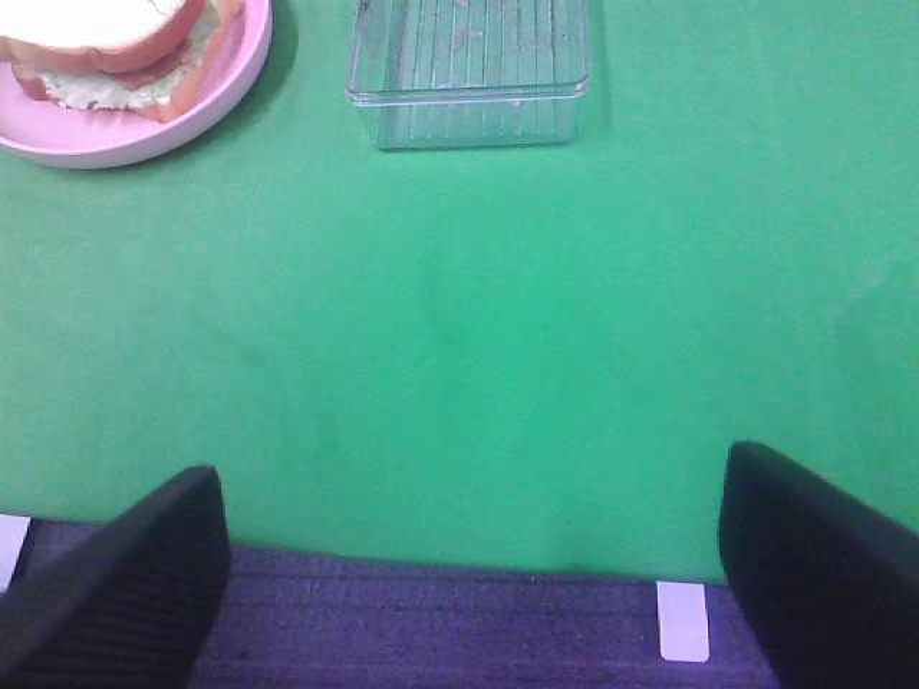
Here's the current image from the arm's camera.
hmm, the bread slice located at 49,35... left of my hand or right? Tell me briefly. It's left for the bread slice located at 49,35.
Could you estimate how far the pink plate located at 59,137 is from the fingertips of the gripper (cm)? Tell me briefly. The gap is 43.8 centimetres.
Determine, in the wrist camera frame, whether the TCP must shift up or down to point straight at the bread slice located at 49,35. Tell me briefly. Up, toward the bread slice located at 49,35.
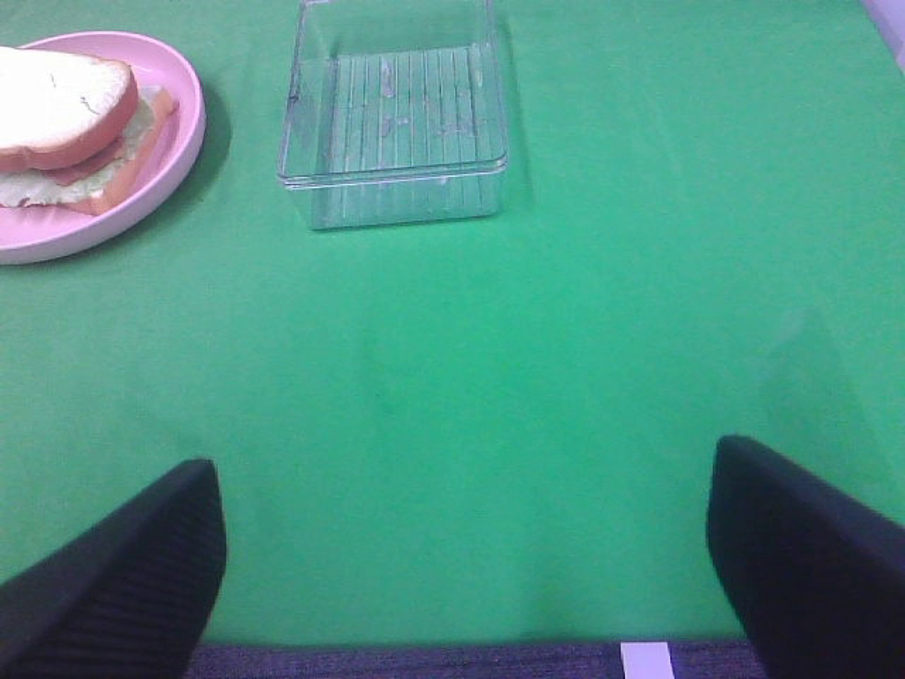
hmm, the bread slice located at 71,105... left of my hand or right? Tell me briefly. It's left for the bread slice located at 71,105.
Could you estimate how far the pink plate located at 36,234 is from the fingertips of the gripper (cm)? Tell me briefly. The gap is 42.2 centimetres.
Determine, in the wrist camera frame, whether the TCP must shift up or down to point straight at the bread slice located at 71,105. Tell me briefly. Up, toward the bread slice located at 71,105.
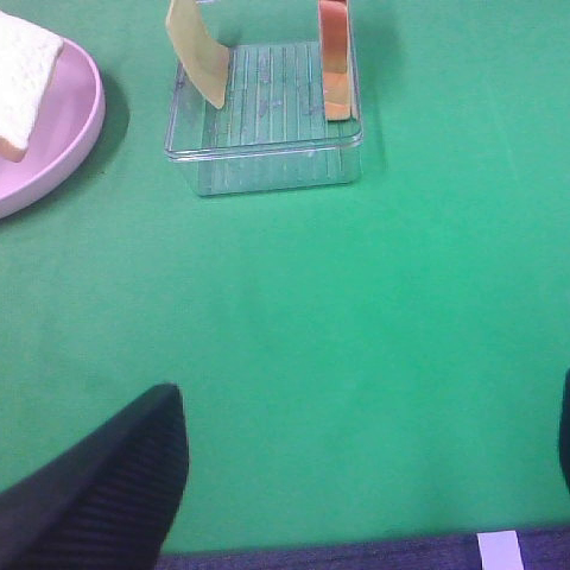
hmm, the pink plate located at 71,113... left of my hand or right? Tell me briefly. It's left for the pink plate.
Could you estimate how far the bread slice located at 21,50 is from the fingertips of the gripper (cm)? Tell me briefly. The gap is 44.5 centimetres.
Determine, in the wrist camera frame, whether the TCP must shift up or down to point straight at the pink plate. Tell me briefly. Up, toward the pink plate.
